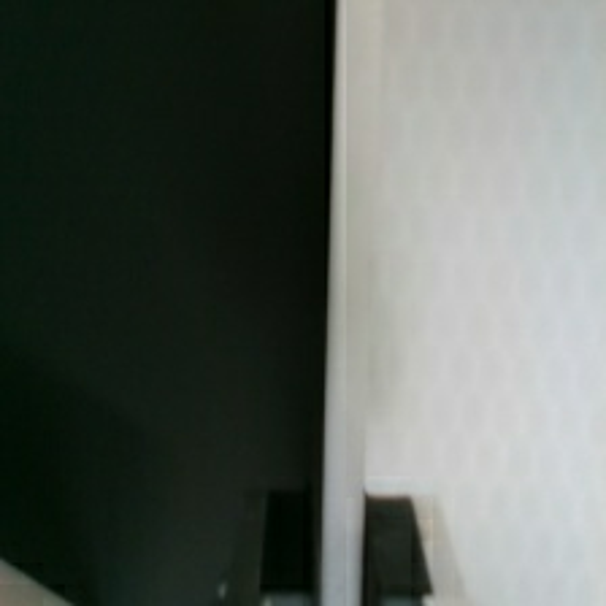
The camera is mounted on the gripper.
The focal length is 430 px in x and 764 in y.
Please tell me the depth of point (252, 144) as seen from the camera.
Answer:
3.9 inches
Please tell me the depth of point (228, 252) as seen from the camera.
Answer:
4.0 inches
Report the depth value at point (106, 474).
Answer:
4.4 inches
Point (282, 439) — depth?
Answer:
4.2 inches
what is distance of point (33, 342) to the camera
Answer:
4.3 inches
what depth is point (9, 518) at
Answer:
4.6 inches
